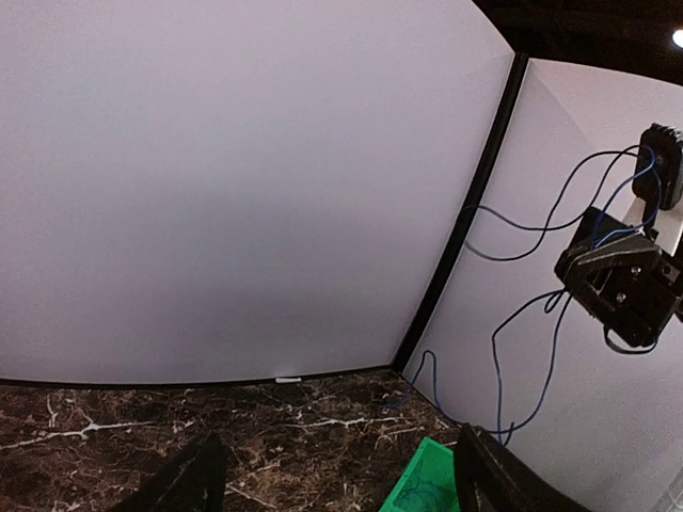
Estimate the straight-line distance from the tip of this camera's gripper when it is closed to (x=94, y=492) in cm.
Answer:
47.1

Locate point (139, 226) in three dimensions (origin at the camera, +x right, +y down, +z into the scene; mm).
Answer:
(-288, -46, 493)

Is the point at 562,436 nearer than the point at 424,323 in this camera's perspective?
Yes

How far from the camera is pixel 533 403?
0.718 m

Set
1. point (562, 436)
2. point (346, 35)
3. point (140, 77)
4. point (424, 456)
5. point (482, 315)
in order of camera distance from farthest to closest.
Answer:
point (482, 315) → point (562, 436) → point (424, 456) → point (346, 35) → point (140, 77)

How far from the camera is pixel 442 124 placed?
29.70 inches

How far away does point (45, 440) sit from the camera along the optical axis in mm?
365

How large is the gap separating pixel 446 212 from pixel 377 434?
0.551 metres

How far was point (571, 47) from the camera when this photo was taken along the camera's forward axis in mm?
2328

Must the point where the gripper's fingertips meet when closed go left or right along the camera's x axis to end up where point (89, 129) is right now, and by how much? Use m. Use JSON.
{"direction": "left", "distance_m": 0.330}

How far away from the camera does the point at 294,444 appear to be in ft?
1.915

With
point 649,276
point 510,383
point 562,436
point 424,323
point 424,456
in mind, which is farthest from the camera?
point 424,323

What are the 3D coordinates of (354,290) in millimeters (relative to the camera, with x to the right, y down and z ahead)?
(49, 74, 811)

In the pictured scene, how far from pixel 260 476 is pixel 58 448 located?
0.311 meters

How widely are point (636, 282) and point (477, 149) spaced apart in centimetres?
76.0

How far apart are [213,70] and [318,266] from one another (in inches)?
16.18

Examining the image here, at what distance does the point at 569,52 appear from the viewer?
2359mm

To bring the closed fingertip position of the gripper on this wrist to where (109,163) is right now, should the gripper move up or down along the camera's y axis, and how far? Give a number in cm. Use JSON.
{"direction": "up", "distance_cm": 18.4}

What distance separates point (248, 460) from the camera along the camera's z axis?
51.1 centimetres

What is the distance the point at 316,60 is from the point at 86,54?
35.3 centimetres

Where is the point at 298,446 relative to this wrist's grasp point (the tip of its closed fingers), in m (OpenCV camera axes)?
(-0.063, 0.276, 0.489)

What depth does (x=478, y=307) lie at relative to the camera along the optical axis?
2.874ft

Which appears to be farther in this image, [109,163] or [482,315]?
[482,315]

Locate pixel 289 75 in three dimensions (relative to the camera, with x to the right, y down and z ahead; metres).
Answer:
(-0.068, -0.287, 0.526)

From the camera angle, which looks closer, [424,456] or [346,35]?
[346,35]

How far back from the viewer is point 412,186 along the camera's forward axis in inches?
30.68

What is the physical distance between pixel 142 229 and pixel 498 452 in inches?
21.33
